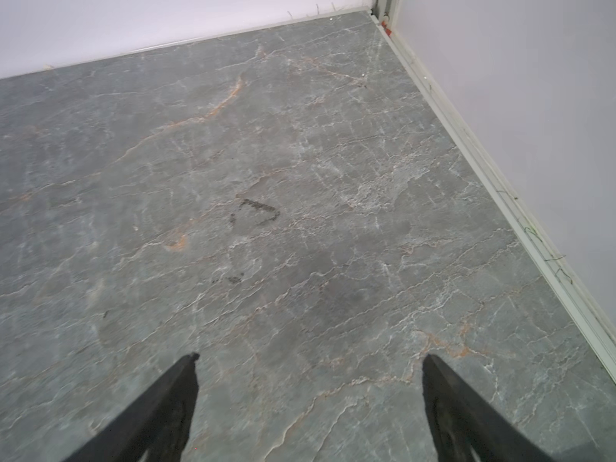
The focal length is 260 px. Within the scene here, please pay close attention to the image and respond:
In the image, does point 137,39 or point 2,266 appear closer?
point 2,266

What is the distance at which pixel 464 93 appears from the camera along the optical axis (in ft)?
1.096

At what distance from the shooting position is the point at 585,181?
0.781ft

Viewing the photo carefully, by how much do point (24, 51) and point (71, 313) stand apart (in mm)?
380

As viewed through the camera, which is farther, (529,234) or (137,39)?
(137,39)

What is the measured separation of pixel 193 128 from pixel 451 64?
0.346m

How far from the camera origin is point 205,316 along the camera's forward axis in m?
0.218

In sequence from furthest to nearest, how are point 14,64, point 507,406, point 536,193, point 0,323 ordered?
point 14,64 > point 536,193 > point 0,323 > point 507,406

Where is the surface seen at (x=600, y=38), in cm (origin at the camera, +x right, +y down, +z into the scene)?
(23.6, -14.6, 20.4)

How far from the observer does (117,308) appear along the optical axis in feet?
0.726

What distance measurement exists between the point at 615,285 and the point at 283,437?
0.978 feet

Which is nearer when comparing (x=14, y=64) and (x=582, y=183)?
(x=582, y=183)

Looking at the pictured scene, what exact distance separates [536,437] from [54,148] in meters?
0.513

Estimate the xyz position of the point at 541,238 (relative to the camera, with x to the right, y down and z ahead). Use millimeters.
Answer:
(249, 8, 276)

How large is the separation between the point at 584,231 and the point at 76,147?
0.539 metres

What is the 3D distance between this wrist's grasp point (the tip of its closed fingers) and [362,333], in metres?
0.126

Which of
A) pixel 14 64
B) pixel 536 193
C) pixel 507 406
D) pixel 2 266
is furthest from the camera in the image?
pixel 14 64

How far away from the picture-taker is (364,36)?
0.372m

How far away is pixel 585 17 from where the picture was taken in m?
0.209

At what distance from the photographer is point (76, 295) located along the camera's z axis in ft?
0.743

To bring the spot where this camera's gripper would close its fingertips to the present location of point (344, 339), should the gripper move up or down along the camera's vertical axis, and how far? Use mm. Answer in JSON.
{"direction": "down", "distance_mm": 33}

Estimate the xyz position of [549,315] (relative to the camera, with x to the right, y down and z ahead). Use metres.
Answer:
(0.197, 0.064, 0.213)

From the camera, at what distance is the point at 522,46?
25.8cm

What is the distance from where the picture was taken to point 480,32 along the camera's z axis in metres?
0.295

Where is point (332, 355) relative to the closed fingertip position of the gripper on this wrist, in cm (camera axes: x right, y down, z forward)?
(2.0, 4.2, 10.8)

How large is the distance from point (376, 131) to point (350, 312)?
193mm

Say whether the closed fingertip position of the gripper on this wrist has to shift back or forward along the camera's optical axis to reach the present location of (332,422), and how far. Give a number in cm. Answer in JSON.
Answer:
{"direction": "forward", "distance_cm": 9.1}
